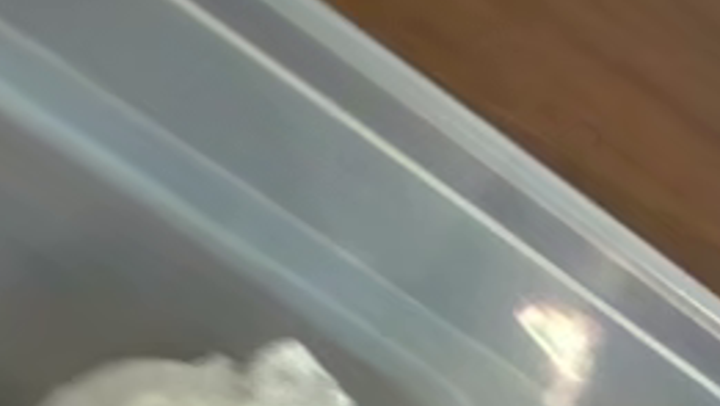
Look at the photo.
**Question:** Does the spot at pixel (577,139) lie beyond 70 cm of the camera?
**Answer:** no

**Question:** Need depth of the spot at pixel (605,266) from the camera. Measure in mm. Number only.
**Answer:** 183

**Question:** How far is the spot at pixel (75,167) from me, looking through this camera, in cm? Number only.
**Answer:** 23.4

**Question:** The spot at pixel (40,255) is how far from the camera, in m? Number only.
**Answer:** 0.224

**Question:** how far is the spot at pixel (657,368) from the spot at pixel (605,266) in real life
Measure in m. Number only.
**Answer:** 0.030

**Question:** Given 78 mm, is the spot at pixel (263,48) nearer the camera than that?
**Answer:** no

